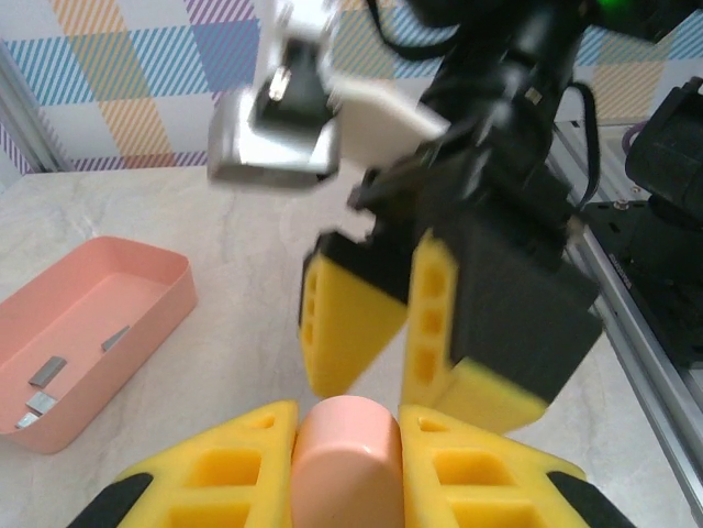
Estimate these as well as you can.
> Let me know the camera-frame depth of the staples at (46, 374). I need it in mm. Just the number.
346
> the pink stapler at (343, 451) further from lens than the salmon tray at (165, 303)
No
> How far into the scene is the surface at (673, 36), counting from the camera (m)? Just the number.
0.538
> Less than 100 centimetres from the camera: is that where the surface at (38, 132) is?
Yes
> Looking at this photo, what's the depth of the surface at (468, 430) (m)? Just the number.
0.076
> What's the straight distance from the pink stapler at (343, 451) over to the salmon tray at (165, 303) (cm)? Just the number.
31.6
